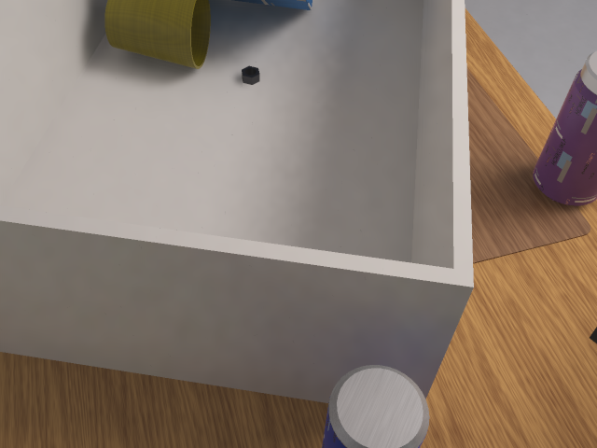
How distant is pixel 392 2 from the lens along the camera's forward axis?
826mm

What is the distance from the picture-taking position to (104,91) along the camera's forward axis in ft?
2.272

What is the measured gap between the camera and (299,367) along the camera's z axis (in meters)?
0.434

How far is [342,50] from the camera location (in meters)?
0.753

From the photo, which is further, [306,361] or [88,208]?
[88,208]

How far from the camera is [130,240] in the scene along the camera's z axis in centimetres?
35.1

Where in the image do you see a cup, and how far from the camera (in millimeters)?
(160, 29), 666 millimeters

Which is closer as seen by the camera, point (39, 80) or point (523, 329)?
point (523, 329)

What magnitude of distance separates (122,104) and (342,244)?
11.62 inches

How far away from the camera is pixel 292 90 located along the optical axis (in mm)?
703

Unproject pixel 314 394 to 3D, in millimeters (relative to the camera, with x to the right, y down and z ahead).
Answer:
(12, 125, 463)

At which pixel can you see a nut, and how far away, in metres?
[250,75], 0.716 metres

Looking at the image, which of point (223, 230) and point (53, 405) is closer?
point (53, 405)

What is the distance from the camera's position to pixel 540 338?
0.512 m

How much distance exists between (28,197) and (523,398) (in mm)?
465

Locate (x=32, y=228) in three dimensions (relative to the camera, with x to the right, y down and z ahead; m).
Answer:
(-0.150, 0.002, 0.356)

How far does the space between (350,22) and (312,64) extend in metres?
0.102

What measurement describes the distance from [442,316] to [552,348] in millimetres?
195

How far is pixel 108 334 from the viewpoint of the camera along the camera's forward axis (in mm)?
441
